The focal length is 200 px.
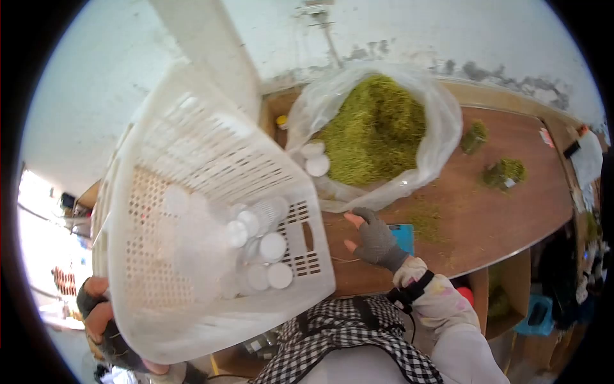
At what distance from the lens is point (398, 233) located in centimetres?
56.6

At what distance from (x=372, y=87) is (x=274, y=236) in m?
0.570

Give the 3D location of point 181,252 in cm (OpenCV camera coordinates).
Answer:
(-34.1, 13.9, 39.2)

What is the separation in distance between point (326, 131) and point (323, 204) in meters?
0.267

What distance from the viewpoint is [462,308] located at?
0.250 meters

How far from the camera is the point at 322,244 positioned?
22.64 inches

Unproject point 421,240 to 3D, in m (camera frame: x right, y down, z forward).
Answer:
(0.333, 0.138, 0.558)

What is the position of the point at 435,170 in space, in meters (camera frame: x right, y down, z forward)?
(0.383, -0.085, 0.555)

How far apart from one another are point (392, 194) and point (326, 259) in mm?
278

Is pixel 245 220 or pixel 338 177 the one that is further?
pixel 338 177

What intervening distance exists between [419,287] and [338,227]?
1.065ft

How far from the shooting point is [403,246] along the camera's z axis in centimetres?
55.4

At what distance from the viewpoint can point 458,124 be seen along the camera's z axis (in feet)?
1.674

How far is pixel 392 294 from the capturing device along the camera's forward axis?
1.235ft

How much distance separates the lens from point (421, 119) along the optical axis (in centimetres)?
61.9

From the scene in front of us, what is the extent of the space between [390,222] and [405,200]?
89mm

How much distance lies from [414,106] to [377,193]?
38.0cm

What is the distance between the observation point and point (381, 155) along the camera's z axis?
2.096 ft

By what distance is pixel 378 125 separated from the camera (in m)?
0.629
